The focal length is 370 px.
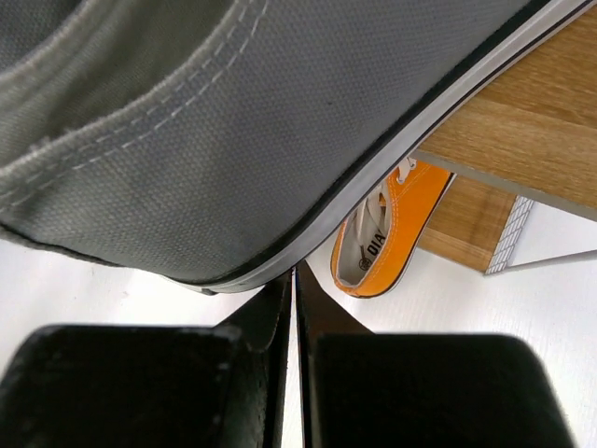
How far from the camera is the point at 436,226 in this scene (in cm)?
33.3

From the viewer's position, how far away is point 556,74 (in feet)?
0.330

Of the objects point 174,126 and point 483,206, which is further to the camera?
point 483,206

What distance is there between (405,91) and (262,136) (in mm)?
36

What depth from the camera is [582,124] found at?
96mm

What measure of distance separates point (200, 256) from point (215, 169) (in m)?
0.024

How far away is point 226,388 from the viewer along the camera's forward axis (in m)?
0.033

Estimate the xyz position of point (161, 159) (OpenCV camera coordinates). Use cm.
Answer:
(-2.5, -1.1, 6.5)

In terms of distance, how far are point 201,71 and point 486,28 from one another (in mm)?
68

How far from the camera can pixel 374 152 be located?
0.091 m

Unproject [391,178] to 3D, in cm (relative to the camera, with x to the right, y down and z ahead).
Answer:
(7.1, -3.5, 28.6)

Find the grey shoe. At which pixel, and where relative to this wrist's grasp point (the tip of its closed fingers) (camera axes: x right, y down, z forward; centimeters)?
[234, 121], offset (-0.9, -3.7, -8.3)

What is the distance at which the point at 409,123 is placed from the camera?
0.090 metres

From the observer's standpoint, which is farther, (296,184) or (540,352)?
(540,352)

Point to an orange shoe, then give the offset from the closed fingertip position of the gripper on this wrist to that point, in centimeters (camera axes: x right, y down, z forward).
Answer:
(387, 232), offset (7.2, -1.1, 14.1)

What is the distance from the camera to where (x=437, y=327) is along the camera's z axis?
12.95 inches

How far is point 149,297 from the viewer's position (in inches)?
16.27

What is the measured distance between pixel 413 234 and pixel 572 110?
209 millimetres

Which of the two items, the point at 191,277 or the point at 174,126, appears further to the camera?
the point at 191,277
